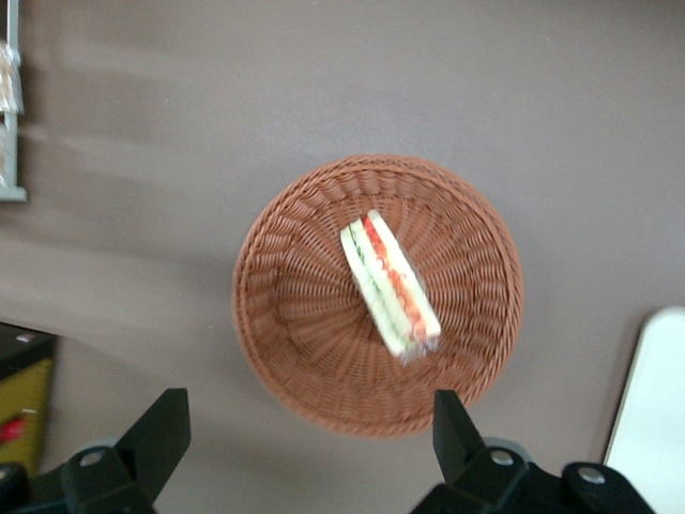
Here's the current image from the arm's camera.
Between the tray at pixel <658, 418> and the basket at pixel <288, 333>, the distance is 45.1 centimeters.
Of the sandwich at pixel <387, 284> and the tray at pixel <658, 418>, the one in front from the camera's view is the sandwich.
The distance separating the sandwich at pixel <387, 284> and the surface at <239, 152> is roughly 22.3 centimeters.
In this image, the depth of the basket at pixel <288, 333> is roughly 46.8 centimeters.
